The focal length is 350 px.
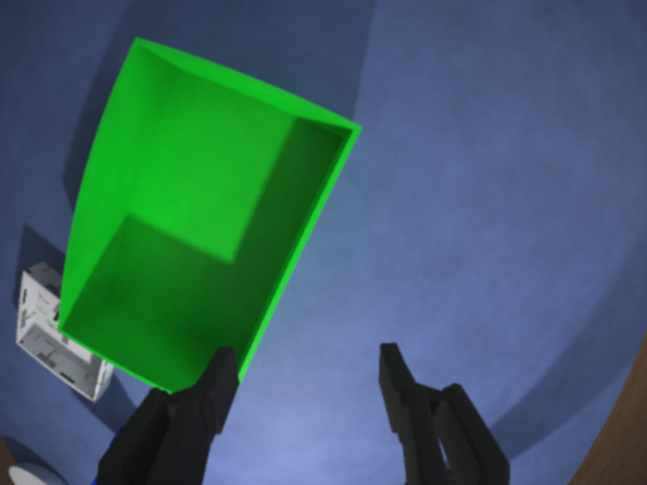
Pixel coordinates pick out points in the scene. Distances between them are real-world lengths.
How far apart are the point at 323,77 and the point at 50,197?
0.32m

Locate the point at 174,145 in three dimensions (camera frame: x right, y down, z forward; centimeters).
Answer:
(-13.5, -8.8, 28.8)

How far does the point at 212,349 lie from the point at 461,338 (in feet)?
0.86

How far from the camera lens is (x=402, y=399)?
0.11 meters

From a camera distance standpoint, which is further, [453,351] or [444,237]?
[453,351]

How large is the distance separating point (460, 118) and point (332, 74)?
0.398 feet

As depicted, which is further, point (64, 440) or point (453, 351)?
point (64, 440)

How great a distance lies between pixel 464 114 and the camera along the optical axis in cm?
28.7

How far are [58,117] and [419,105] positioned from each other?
0.37 m

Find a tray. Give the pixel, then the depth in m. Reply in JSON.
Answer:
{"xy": [52, 343], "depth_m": 0.338}

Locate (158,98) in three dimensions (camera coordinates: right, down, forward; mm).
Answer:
(-141, -124, 258)

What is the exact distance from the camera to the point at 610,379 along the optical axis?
36.9cm

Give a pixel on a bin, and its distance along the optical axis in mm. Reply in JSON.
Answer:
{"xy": [193, 213], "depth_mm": 303}

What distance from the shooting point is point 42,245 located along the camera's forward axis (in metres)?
0.31

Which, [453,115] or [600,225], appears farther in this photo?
[600,225]

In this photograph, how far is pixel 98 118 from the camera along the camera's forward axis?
11.06 inches

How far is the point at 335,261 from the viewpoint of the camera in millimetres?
318

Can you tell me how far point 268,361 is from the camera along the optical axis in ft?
1.13

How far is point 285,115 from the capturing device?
0.28m
